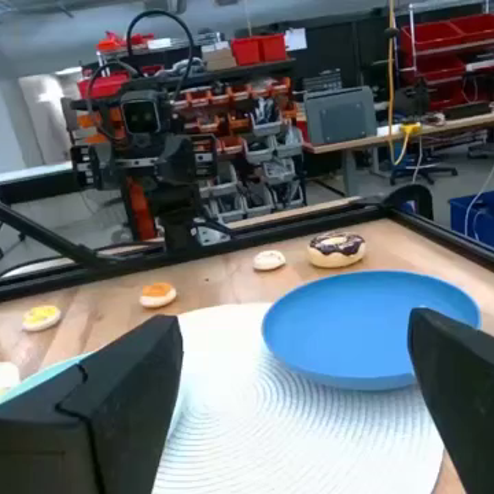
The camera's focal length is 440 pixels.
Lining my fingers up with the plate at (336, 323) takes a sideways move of three inches right.
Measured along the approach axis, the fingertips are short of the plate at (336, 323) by twelve inches.
